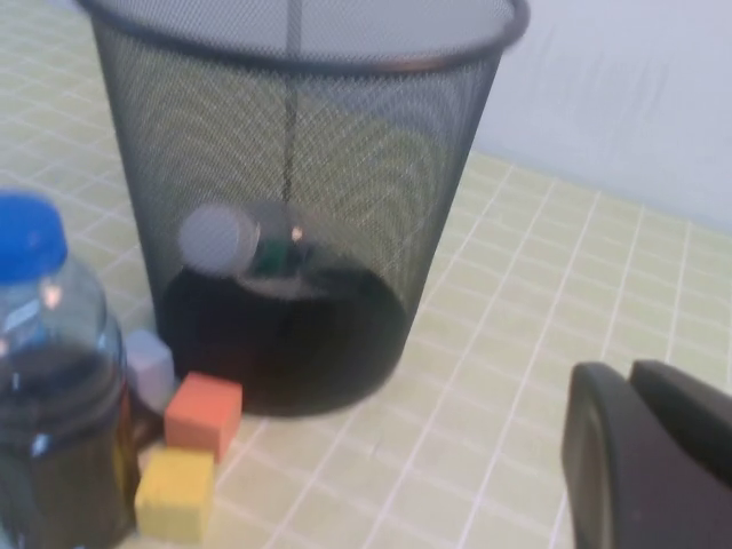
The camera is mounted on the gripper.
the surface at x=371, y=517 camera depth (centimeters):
43.2
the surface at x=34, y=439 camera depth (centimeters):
30.6
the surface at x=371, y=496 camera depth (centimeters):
44.3
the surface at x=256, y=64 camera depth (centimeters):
30.1
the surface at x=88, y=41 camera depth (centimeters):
94.1
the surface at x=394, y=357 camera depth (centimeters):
51.0
